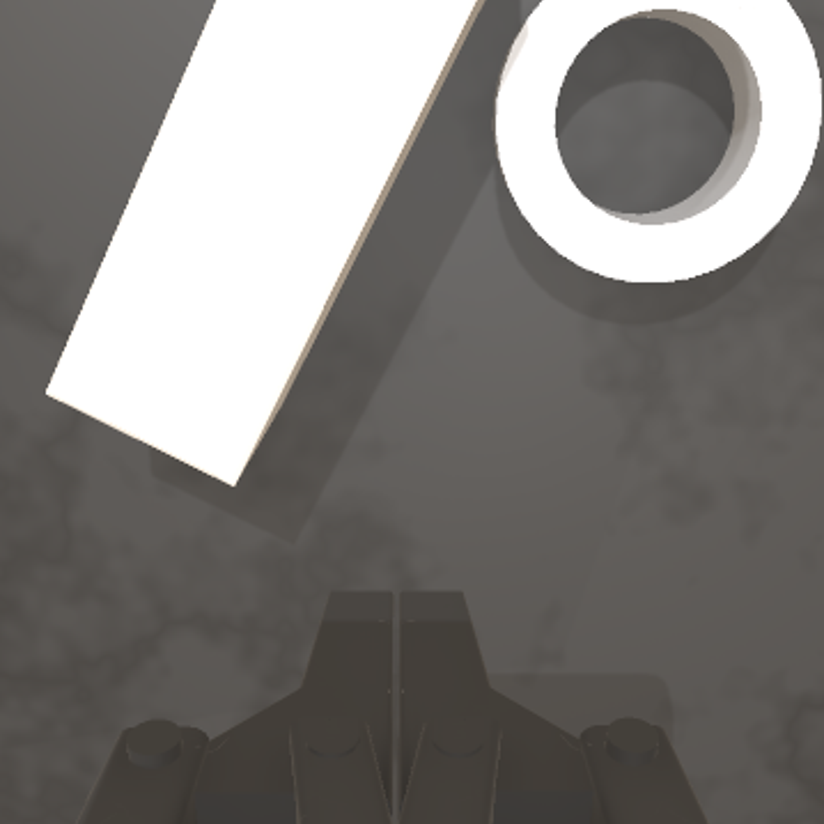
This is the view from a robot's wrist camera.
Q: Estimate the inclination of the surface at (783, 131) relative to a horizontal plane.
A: 0 degrees
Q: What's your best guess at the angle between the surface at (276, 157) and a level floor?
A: 0 degrees
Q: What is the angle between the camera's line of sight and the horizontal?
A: 75 degrees
